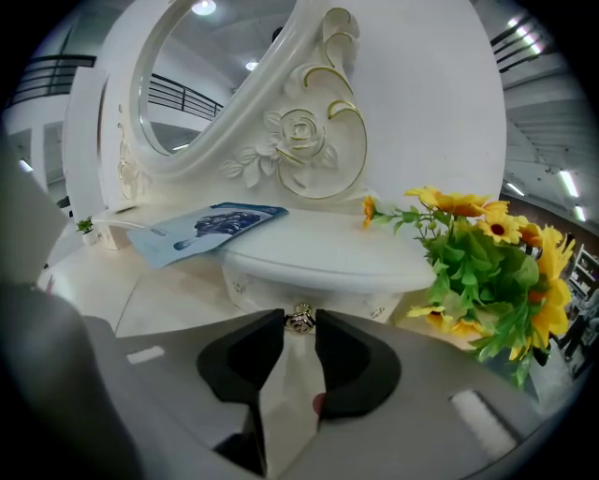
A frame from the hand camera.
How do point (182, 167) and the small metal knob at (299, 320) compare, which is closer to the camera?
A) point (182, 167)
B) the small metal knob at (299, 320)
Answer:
B
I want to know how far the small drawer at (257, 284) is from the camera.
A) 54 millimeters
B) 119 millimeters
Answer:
B
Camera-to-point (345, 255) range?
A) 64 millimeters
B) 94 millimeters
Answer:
B
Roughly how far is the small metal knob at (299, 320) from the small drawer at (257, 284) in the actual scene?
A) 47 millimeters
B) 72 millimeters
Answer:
A
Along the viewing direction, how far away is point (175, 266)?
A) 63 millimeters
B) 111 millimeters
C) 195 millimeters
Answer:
C
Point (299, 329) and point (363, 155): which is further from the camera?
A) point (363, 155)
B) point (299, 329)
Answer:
A
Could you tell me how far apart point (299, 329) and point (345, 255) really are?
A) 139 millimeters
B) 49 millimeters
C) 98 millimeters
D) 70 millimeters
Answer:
D
